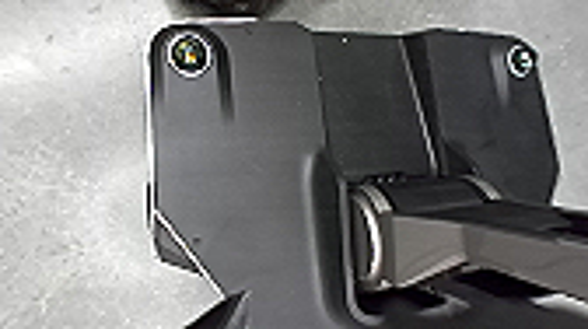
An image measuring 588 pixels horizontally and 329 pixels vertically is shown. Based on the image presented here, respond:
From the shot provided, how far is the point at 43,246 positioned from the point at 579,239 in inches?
32.49

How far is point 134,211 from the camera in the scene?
67.9 centimetres

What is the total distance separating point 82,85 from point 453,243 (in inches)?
28.69

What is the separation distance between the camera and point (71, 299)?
651mm

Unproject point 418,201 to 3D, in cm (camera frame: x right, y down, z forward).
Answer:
(14.3, 4.2, 36.5)

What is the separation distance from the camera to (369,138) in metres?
0.49

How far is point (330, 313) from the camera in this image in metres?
0.39

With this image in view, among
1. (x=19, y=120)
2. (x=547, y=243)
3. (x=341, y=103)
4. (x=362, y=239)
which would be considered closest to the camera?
(x=547, y=243)

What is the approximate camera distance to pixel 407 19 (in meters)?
0.84

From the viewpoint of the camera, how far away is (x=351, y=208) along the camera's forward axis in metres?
0.38

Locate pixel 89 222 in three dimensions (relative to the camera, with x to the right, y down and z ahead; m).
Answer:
(-0.425, 0.120, 0.660)

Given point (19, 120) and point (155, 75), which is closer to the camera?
point (155, 75)

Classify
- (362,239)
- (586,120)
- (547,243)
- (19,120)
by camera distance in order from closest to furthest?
(547,243), (362,239), (19,120), (586,120)

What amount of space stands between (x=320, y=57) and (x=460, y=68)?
23.2 cm

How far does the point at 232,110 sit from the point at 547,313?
1.228 ft

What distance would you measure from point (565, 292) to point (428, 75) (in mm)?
379

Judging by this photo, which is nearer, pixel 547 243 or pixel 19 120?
pixel 547 243

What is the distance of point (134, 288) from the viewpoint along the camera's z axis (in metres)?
0.68

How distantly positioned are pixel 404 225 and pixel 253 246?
0.18 m

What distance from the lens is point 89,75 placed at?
660 millimetres

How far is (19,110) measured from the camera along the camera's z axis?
63.4 cm

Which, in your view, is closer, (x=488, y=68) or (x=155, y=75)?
(x=155, y=75)

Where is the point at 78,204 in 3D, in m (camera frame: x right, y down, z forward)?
(-0.445, 0.083, 0.656)
